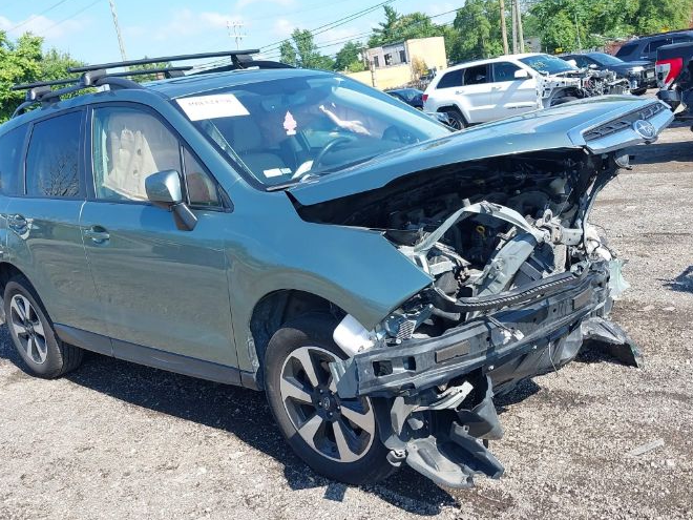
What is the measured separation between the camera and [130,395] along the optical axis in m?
5.27

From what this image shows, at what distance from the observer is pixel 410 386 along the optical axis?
3.03 metres

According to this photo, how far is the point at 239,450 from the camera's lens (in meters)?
4.18

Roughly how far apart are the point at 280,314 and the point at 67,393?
2616mm

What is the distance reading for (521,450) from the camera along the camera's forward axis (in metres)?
3.74

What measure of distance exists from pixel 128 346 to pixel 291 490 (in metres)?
1.58

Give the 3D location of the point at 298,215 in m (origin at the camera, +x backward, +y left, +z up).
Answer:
(-3.51, 0.22, 0.21)

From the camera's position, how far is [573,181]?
3.70 meters

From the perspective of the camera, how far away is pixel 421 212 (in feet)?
11.7

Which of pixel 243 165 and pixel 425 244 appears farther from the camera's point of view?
pixel 243 165

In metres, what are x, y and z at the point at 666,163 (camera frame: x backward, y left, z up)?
(-11.39, -4.79, 1.45)

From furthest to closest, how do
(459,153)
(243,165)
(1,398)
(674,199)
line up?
(674,199), (1,398), (243,165), (459,153)

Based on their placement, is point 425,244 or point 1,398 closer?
point 425,244

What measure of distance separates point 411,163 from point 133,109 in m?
2.04

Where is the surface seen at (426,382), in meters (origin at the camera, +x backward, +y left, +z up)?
(-3.03, -0.32, -0.50)

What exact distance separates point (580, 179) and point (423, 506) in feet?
5.64

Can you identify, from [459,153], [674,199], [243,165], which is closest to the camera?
[459,153]

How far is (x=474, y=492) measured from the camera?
11.4 ft

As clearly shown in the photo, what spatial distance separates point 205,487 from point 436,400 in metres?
1.41

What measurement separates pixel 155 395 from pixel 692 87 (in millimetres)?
8739

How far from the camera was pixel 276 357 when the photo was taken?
365 centimetres

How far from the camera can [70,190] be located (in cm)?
493

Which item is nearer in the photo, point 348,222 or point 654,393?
point 348,222
